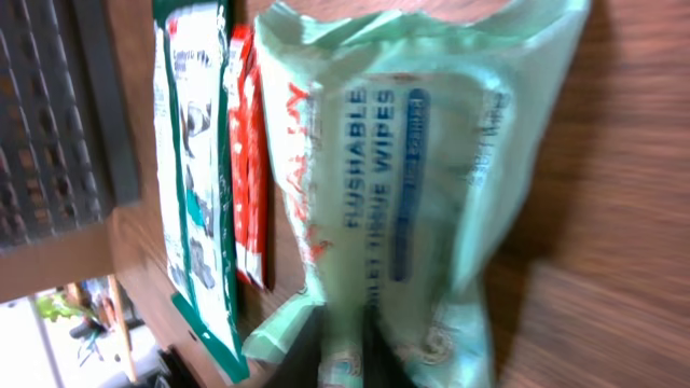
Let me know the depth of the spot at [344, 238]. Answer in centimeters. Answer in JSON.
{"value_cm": 8.5}
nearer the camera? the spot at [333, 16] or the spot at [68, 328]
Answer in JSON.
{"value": "spot at [333, 16]"}
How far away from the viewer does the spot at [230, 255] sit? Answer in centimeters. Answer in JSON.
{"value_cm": 22.4}
